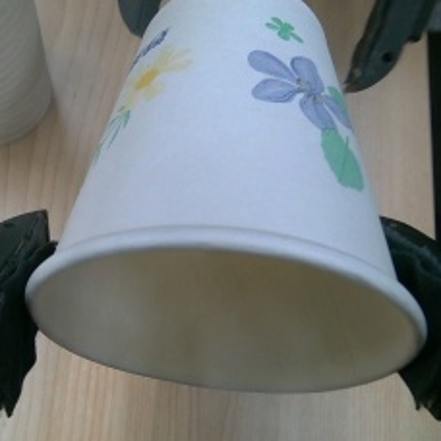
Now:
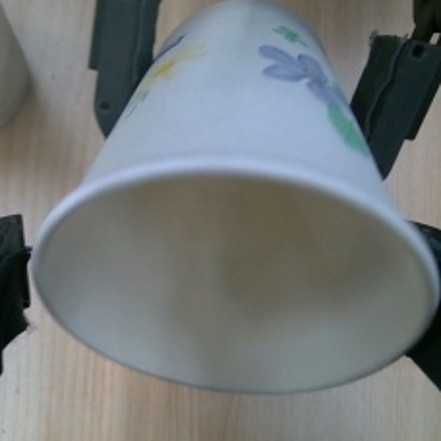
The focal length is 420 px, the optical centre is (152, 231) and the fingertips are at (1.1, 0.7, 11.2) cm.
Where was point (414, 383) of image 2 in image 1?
[402, 393]
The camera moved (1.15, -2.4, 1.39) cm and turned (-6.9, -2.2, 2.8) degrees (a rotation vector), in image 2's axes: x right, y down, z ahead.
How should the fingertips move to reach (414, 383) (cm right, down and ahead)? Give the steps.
Match in image 1: (402, 393)
Lens distortion: small
With the camera's turn undone = (402, 393) rotated by (6.9, 2.2, -2.8) degrees = (421, 328)
Disparity in y = 328 − 383 = -55 px
Pixels from centre = 328 − 231 = 97 px
Depth = (focal length × move down − pixels from centre × move ahead) / disparity = (420 × (-2.4) − 97 × 1.39) / (-55) = (-1008 − 134.83) / (-55) = -1142.83 / (-55) = 20.8 cm
Right of the camera ≈ 13.2 cm
Down from the camera ≈ 7.6 cm
Offset = (right, down, depth) − fingertips = (13.2, 7.6, 20.8) − (1.1, 0.7, 11.2) = (12.1, 6.9, 9.6) cm
If I closed now, would that point be between the fingertips? no
